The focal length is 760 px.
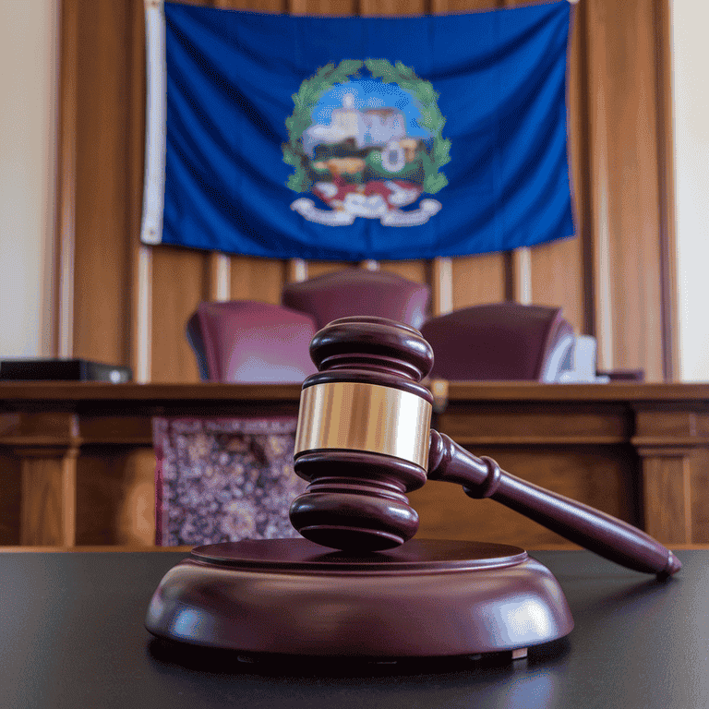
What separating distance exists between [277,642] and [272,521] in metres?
1.28

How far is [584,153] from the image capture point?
400 cm

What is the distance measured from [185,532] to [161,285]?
99.0 inches

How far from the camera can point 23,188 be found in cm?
385

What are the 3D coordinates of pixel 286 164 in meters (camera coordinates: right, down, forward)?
(-0.35, -0.97, 3.86)

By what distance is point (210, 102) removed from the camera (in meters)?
3.80

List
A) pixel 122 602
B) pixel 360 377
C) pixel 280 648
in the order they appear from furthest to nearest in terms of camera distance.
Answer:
pixel 122 602, pixel 360 377, pixel 280 648

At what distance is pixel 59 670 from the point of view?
0.28m

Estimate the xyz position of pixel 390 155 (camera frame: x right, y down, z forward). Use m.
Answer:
(0.18, -1.02, 3.89)

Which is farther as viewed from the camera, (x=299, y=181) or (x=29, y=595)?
(x=299, y=181)

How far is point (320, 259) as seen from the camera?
12.7 feet

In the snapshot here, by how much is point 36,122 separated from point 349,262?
1.76m

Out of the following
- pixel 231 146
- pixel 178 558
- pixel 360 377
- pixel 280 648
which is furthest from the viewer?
pixel 231 146

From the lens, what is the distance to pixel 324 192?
3865 mm

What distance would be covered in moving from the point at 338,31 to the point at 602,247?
5.79 feet

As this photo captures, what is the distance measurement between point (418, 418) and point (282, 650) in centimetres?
12

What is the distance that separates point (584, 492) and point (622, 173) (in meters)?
2.90

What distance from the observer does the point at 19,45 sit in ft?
12.8

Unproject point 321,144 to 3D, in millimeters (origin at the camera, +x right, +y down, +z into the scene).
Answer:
(-168, -1079, 3885)

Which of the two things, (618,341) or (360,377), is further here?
(618,341)

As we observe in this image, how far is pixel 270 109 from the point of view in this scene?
386 centimetres

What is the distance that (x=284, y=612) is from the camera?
29 cm

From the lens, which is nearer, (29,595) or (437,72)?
(29,595)
